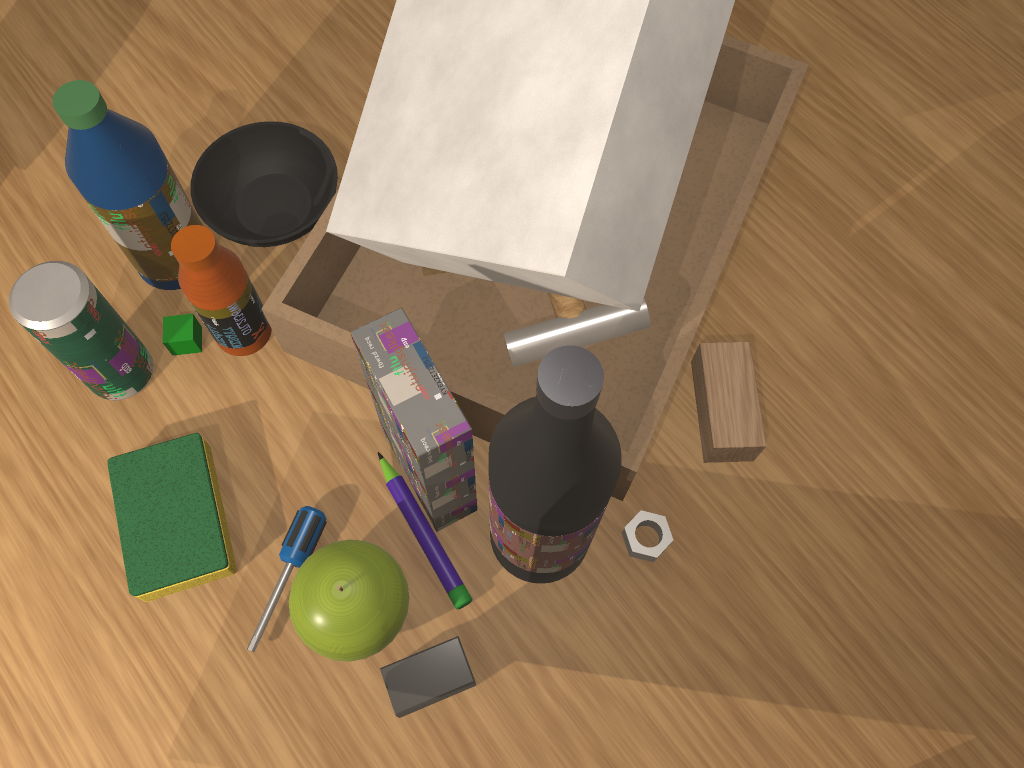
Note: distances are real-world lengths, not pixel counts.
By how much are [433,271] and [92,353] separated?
27.1 cm

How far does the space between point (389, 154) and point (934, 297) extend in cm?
47.4

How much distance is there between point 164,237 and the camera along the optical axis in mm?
697

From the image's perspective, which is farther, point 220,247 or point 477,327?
point 477,327

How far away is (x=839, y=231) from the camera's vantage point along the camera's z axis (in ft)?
2.611

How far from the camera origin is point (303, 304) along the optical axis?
71.4cm

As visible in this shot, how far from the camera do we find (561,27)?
55.4 cm

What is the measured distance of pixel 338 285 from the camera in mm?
763

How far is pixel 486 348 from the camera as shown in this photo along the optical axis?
0.742 m

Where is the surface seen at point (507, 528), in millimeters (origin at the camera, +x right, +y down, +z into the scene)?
(-3, 89, 559)

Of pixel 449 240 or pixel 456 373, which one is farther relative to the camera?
pixel 456 373

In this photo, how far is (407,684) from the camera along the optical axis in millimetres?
613

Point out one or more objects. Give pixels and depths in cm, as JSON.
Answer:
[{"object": "can", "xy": [81, 329], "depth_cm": 61.9}, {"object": "sponge", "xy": [170, 517], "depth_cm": 65.6}]

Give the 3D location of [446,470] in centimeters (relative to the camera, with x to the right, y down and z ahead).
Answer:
(-4.1, 5.4, 56.7)

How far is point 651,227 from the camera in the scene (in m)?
0.563

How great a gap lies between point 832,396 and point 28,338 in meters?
0.658

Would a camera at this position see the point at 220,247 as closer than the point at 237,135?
Yes

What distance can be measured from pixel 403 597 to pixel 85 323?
28.7 centimetres
